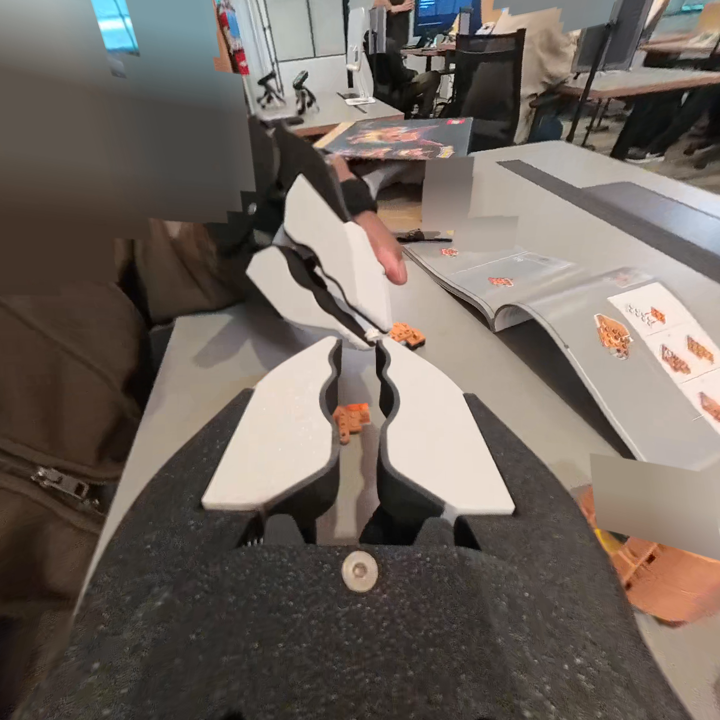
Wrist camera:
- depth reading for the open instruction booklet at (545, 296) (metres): 0.257
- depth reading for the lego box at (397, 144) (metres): 0.480
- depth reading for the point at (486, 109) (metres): 1.847
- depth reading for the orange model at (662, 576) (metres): 0.132
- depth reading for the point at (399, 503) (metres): 0.072
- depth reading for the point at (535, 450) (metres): 0.207
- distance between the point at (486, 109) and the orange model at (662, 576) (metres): 2.449
